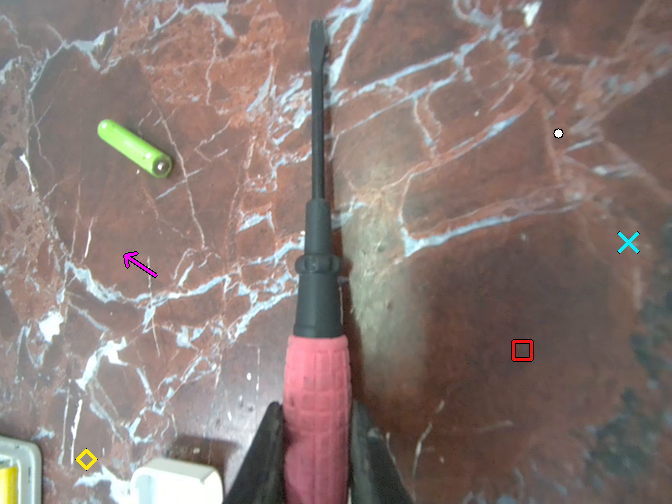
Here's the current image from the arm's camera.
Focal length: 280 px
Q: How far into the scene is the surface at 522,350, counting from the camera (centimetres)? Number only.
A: 8.9
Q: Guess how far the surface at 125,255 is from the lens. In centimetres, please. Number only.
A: 13.4
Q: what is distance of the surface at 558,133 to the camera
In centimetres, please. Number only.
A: 8.9
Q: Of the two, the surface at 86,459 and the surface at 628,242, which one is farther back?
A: surface at 86,459
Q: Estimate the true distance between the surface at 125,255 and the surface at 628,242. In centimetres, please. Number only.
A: 19.1
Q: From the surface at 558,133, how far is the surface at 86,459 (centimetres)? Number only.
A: 24.1
